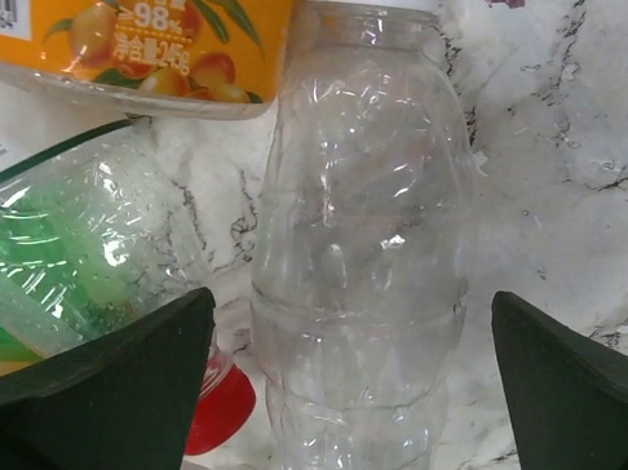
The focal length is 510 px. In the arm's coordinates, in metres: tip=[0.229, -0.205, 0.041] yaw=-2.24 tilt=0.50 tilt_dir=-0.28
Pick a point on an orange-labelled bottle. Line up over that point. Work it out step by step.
Orange-labelled bottle: pixel (140, 0)
Going straight down, the gripper lands at: (372, 260)
Offset right in the image: about -0.027 m
Offset up in the image: about 0.081 m
Image right, in the arm's axes = (cos(yaw), sin(yaw)) = (cos(-2.24), sin(-2.24)) = (-0.620, -0.784)
Image up, in the arm's axes = (-sin(yaw), cos(yaw)) = (0.784, -0.620)
Move = offset right * image right + offset up * image up = -0.027 * (-0.620, -0.784) + 0.081 * (0.784, -0.620) = (0.080, -0.029) m
Target = tip + move = (0.229, -0.205) + (0.080, -0.029) = (0.309, -0.234) m
Length of the move = sqrt(0.080^2 + (-0.029)^2) = 0.085 m
Already lined up (within 0.02 m)? 0.085 >= 0.02, so no
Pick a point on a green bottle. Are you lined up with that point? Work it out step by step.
Green bottle: pixel (48, 247)
Going straight down, the gripper lands at: (372, 260)
Offset right in the image: about -0.079 m
Offset up in the image: about 0.022 m
Image right, in the arm's axes = (cos(yaw), sin(yaw)) = (cos(-2.24), sin(-2.24)) = (-0.620, -0.784)
Image up, in the arm's axes = (-sin(yaw), cos(yaw)) = (0.784, -0.620)
Move = offset right * image right + offset up * image up = -0.079 * (-0.620, -0.784) + 0.022 * (0.784, -0.620) = (0.066, 0.048) m
Target = tip + move = (0.229, -0.205) + (0.066, 0.048) = (0.295, -0.157) m
Length of the move = sqrt(0.066^2 + 0.048^2) = 0.082 m
Lined up (within 0.02 m)? 0.082 >= 0.02, so no
